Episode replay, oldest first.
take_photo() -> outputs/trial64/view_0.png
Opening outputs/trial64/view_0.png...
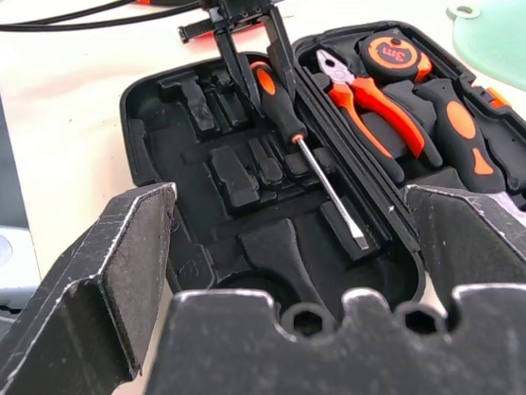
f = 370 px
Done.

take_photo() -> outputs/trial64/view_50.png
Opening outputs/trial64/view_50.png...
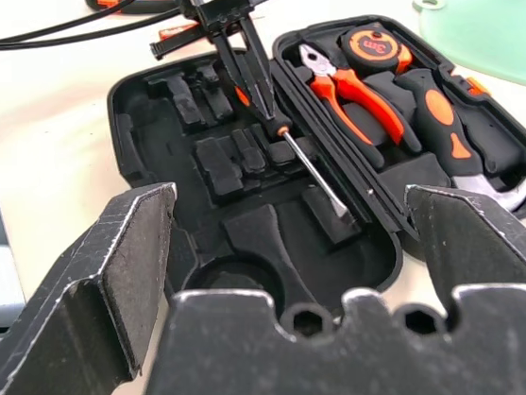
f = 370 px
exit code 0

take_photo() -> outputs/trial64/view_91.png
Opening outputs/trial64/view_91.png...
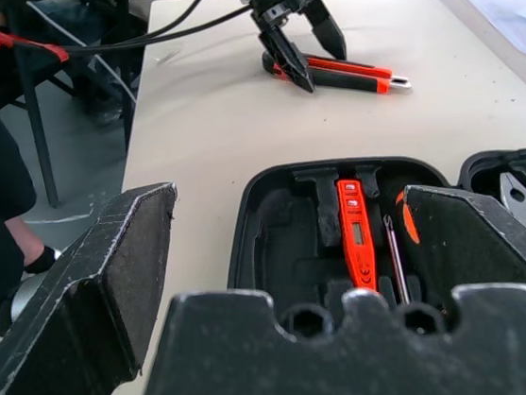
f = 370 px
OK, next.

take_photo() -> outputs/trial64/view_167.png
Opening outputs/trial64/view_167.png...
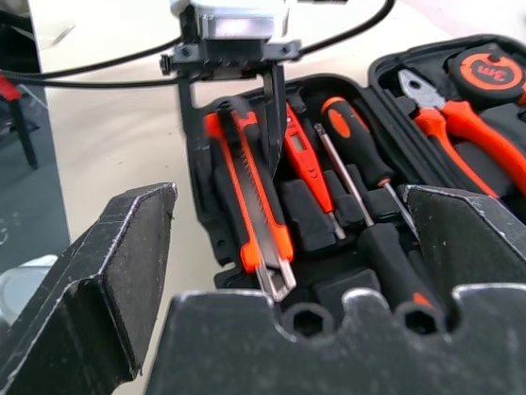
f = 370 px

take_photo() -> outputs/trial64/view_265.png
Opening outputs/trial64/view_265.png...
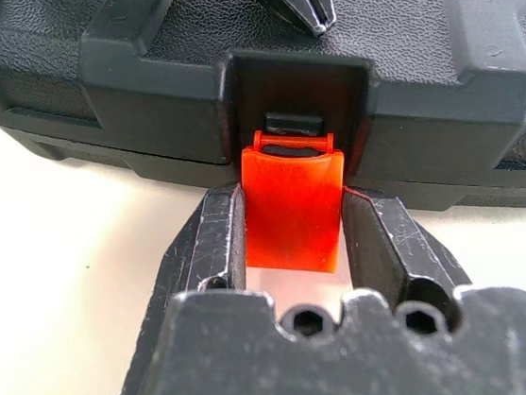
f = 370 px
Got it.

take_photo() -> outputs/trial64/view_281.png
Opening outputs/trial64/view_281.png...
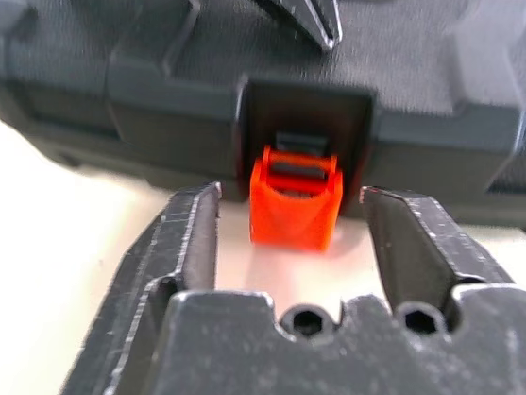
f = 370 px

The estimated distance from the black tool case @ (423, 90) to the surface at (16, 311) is 154 mm.
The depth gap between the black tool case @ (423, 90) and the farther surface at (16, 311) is 36 mm.
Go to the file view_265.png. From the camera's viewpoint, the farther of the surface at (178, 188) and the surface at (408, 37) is the surface at (178, 188).
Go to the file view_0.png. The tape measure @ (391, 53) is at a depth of 332 mm.
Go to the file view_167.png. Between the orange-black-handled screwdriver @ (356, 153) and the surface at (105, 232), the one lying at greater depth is the orange-black-handled screwdriver @ (356, 153).
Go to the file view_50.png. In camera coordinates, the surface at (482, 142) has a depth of 281 mm.
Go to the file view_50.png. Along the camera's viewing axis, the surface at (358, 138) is 279 mm out.
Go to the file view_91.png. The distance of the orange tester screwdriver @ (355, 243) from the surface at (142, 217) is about 177 mm.
